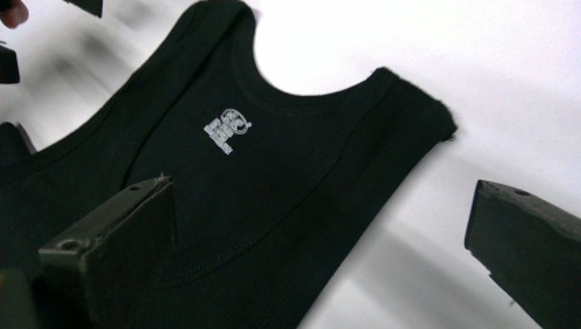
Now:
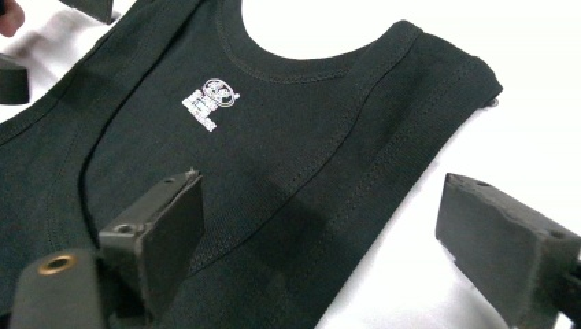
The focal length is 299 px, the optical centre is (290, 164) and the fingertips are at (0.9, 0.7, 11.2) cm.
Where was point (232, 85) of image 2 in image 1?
[245, 115]
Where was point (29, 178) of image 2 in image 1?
[79, 190]
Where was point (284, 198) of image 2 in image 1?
[286, 211]
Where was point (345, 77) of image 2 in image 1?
[337, 113]
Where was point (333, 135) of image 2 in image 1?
[326, 161]
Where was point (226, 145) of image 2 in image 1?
[241, 167]
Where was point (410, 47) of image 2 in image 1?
[388, 90]
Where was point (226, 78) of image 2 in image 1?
[240, 109]
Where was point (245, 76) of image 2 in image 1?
[256, 108]
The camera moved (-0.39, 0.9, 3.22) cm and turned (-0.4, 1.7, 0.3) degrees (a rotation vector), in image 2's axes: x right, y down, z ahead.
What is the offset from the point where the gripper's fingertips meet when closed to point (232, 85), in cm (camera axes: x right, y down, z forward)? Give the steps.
Match in image 1: (245, 115)
Lens distortion: small
With the camera's turn undone = (245, 115) rotated by (0.4, -1.7, -0.3) degrees = (236, 113)
Disparity in y = 113 − 85 = 28 px
Pixels from centre = 113 − 164 = -51 px
Depth = (focal length × move down − pixels from centre × move ahead) ÷ disparity = (299 × 0.9 − (-51) × 3.22) ÷ 28 = (269.1 − (-164.22)) ÷ 28 = 433.32 ÷ 28 = 15.5 cm
Right of the camera = (x − centre x) × depth ÷ focal length = (232 − 290) × 15.5 ÷ 299 = -3.0 cm
Down from the camera = (y − centre y) × depth ÷ focal length = (85 − 164) × 15.5 ÷ 299 = -4.1 cm
Offset = (right, down, depth) − fingertips = (-3.0, -4.1, 15.5) − (0.9, 0.7, 11.2) = (-3.9, -4.8, 4.3) cm
Would the fingertips close on that exact spot? no
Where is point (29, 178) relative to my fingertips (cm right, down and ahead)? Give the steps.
Match in image 1: (79, 190)
Lens distortion: small
With the camera's turn undone = (79, 190) rotated by (0.4, -1.7, -0.3) degrees = (66, 190)
Disparity in x = 66 − 29 = 37 px
Pixels from centre = 66 − 290 = -224 px
Depth = (focal length × move right − pixels from centre × move ahead) ÷ disparity = (299 × (-0.39) − (-224) × 3.22) ÷ 37 = (-116.61 − (-721.28)) ÷ 37 = 604.67 ÷ 37 = 16.3 cm
Right of the camera ≈ -14.4 cm
Down from the camera ≈ 0.8 cm
Offset = (right, down, depth) − fingertips = (-14.4, 0.8, 16.3) − (0.9, 0.7, 11.2) = (-15.3, 0.1, 5.1) cm
Would the fingertips close on that exact spot? no
